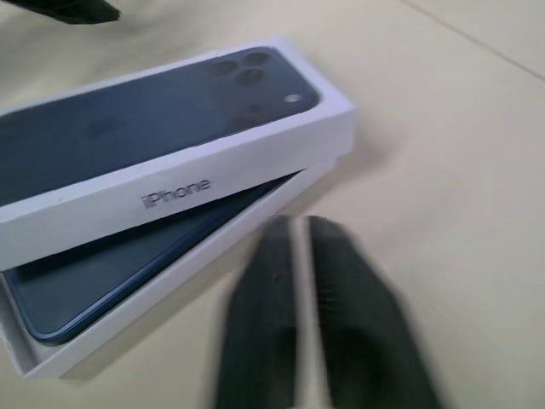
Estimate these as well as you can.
[INFO] closer: the surface at (378, 183) or the surface at (143, 318): The surface at (143, 318)
[INFO] the box seen at (183, 276) vs the surface at (313, 242) nearer: The surface at (313, 242)
[INFO] range to the surface at (199, 232): 141 mm
[INFO] the surface at (361, 255) vs the surface at (96, 243) farther: The surface at (96, 243)
[INFO] viewer distance to the surface at (180, 330): 132 mm
[INFO] the surface at (143, 318) to the box seen at (183, 276) straight line: 24 mm
[INFO] straight-line distance the surface at (378, 183) to the surface at (96, 243): 126 mm
[INFO] the surface at (180, 330)–the surface at (199, 232) distance: 40 mm
